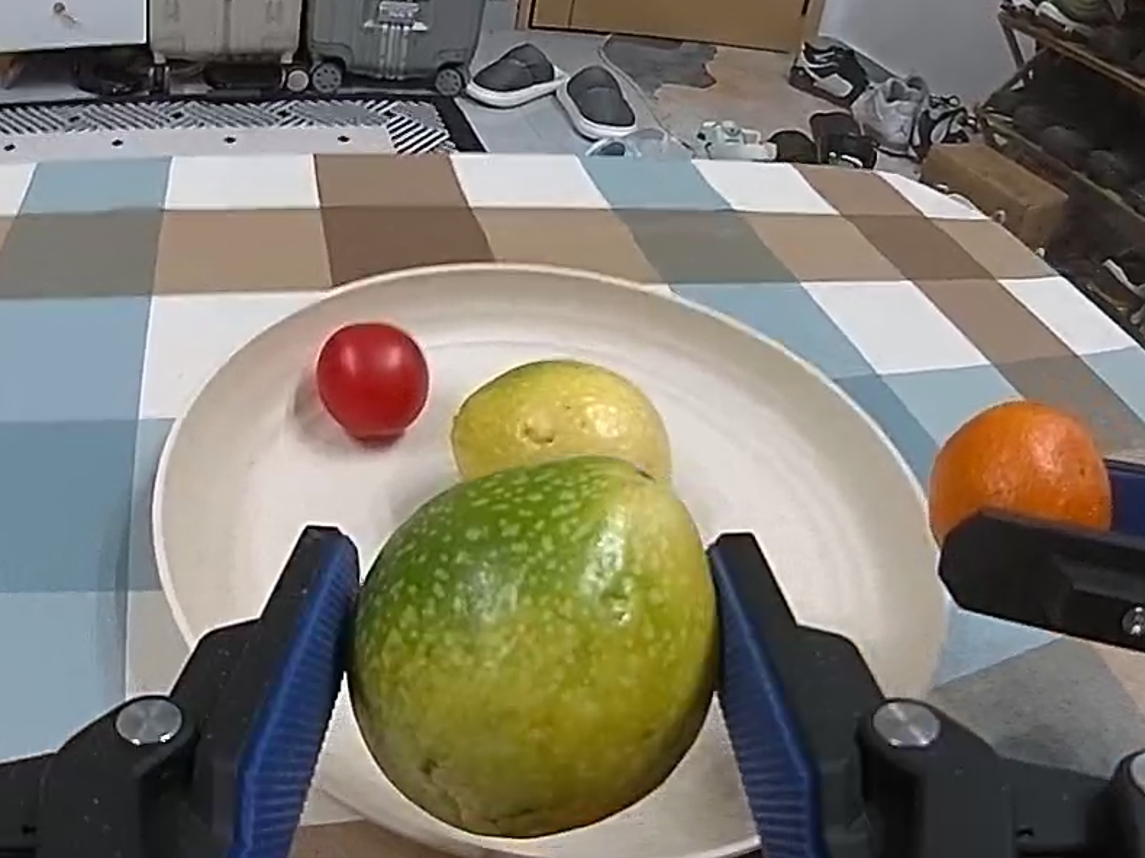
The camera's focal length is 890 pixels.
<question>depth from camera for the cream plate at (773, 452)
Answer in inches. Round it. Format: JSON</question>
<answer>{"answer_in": 11}</answer>
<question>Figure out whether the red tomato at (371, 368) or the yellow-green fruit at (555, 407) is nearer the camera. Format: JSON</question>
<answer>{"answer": "yellow-green fruit"}</answer>
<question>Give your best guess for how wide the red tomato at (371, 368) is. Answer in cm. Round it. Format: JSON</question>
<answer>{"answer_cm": 4}</answer>
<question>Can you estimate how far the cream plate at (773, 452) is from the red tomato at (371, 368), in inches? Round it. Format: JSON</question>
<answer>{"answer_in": 5}</answer>
